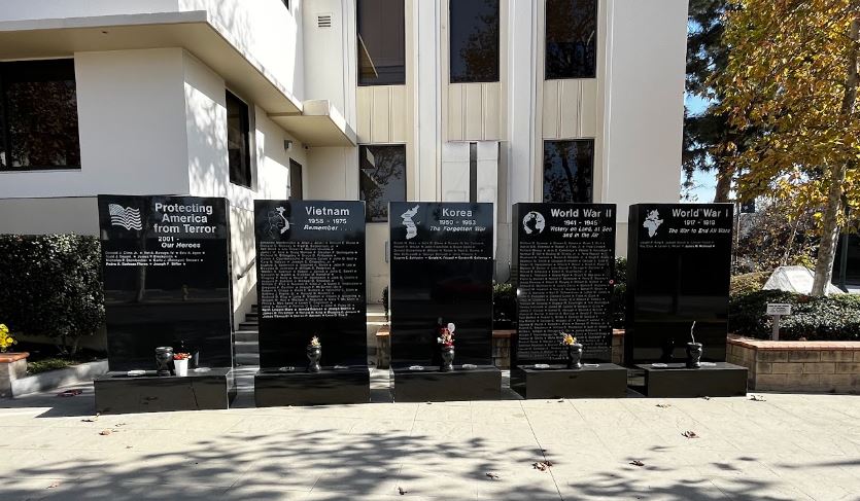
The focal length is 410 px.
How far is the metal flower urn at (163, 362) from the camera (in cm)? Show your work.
Edge pixels: (164, 346), (164, 376)
Real size ≈ 34.3 cm
Apparent size = 376 − 346 = 30 px
Distance = focal length × real size / apparent size = 410 × 34.3 / 30 = 468.8 cm
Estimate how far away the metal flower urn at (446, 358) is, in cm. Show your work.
Edge pixels: (447, 344), (447, 371)
Real size ≈ 33.1 cm
Apparent size = 371 − 344 = 27 px
Distance = focal length × real size / apparent size = 410 × 33.1 / 27 = 502.6 cm
